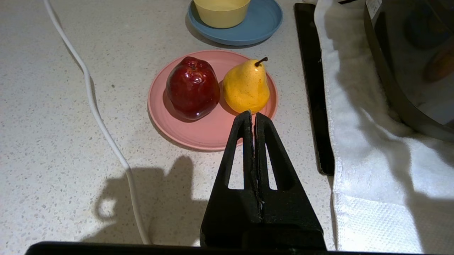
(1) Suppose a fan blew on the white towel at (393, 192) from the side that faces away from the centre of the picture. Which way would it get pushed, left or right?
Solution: left
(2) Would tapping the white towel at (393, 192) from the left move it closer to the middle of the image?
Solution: no
